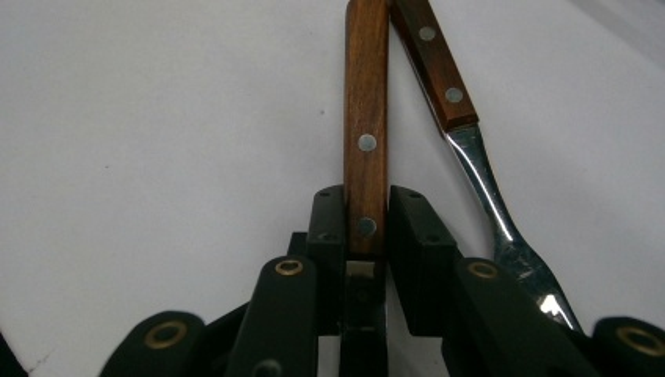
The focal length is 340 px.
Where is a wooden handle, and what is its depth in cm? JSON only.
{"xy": [430, 68], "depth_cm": 11.9}
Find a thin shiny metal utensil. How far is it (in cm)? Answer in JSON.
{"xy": [468, 146], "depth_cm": 11.7}
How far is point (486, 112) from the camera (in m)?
0.123
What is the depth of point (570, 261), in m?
0.108
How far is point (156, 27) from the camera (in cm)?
13.4
